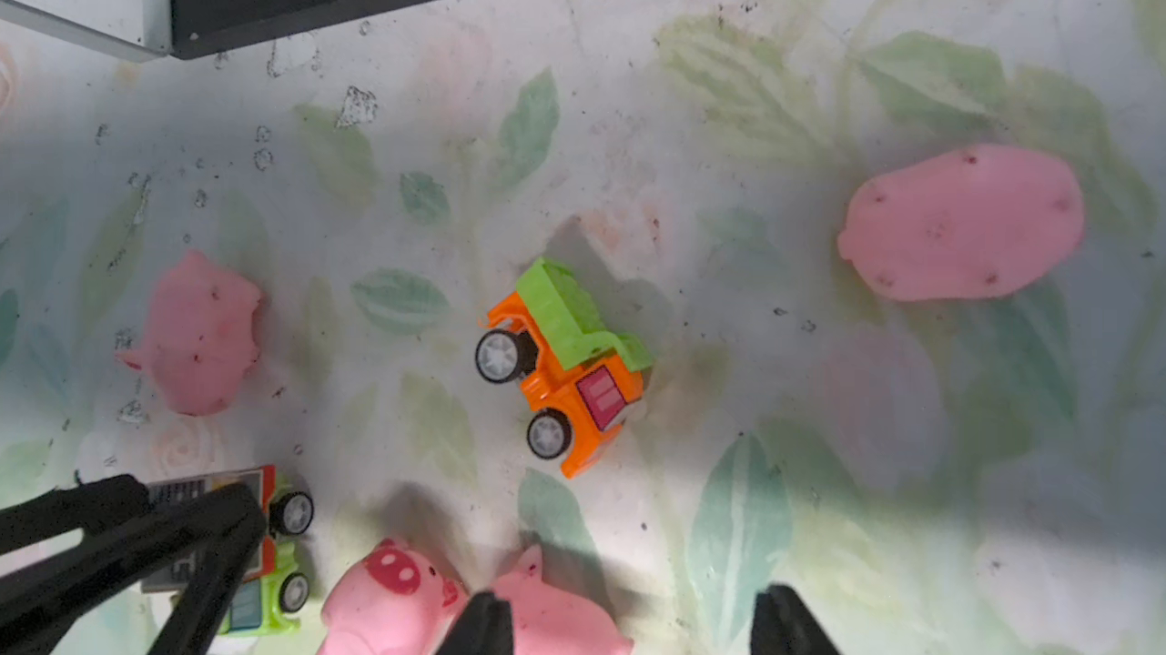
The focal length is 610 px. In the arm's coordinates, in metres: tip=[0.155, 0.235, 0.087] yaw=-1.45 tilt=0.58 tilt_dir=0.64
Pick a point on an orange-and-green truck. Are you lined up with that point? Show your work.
Orange-and-green truck: pixel (549, 344)
Spot straight below the gripper: (706, 468)
Offset right in the image ≈ -0.036 m
Offset up in the image ≈ 0.033 m
Image right, in the arm's axes = (cos(yaw), sin(yaw)) = (cos(-1.45), sin(-1.45)) = (0.121, -0.993)
Image up, in the arm's axes = (-sin(yaw), cos(yaw)) = (0.993, 0.121)
Move = offset right * image right + offset up * image up = -0.036 * (0.121, -0.993) + 0.033 * (0.993, 0.121) = (0.028, 0.040) m
Goal = tip + move = (0.155, 0.235) + (0.028, 0.040) = (0.183, 0.275) m
Distance to move = sqrt(0.028^2 + 0.040^2) = 0.049 m
Lined up (within 0.02 m)? 0.049 >= 0.02, so no
